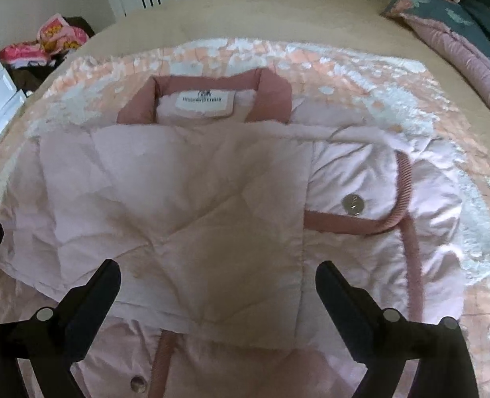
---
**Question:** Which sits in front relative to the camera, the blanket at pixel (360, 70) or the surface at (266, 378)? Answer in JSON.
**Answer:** {"estimate": "surface at (266, 378)"}

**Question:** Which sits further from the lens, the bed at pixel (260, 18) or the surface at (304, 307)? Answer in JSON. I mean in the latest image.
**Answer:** {"estimate": "bed at pixel (260, 18)"}

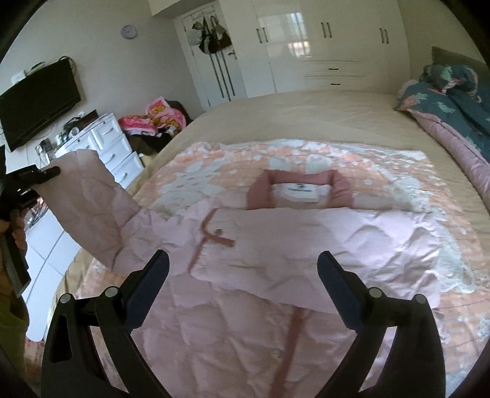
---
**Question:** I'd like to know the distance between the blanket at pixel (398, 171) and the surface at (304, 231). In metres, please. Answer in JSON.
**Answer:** {"estimate_m": 0.382}

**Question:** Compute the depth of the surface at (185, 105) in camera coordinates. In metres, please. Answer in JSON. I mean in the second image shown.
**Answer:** {"estimate_m": 2.605}

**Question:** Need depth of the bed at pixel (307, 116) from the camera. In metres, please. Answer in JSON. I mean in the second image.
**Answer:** {"estimate_m": 0.819}

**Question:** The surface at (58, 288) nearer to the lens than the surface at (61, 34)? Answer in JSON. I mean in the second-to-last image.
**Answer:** {"estimate": true}

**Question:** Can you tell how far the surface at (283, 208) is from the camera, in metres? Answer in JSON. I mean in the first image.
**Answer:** {"estimate_m": 0.164}

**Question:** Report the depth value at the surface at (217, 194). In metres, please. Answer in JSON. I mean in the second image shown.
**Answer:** {"estimate_m": 0.460}

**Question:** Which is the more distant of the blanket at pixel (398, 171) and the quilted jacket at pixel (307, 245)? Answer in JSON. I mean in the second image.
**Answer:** {"estimate": "blanket"}

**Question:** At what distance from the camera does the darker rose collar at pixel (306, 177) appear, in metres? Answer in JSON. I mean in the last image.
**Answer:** {"estimate_m": 0.420}

